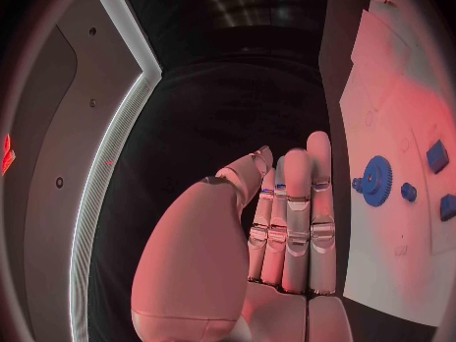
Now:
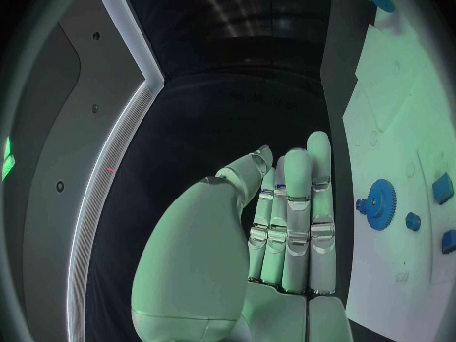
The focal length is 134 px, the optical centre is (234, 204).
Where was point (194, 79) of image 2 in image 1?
[191, 69]
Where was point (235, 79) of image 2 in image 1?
[233, 68]
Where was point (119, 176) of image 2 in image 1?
[118, 169]
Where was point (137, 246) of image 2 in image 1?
[137, 237]
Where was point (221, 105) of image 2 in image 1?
[219, 94]
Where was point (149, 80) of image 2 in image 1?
[147, 72]
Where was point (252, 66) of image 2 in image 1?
[250, 55]
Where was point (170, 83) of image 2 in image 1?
[168, 74]
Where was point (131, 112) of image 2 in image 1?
[129, 105]
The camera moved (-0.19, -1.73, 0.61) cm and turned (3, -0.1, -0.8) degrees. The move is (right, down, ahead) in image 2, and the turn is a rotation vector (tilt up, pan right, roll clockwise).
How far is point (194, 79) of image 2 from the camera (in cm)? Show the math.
In image 1: (191, 69)
Lens distortion: too large to triangulate
Estimated depth: about 101.2 cm
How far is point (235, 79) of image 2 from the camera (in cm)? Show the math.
In image 1: (233, 68)
Lens distortion: too large to triangulate
Estimated depth: about 87.8 cm
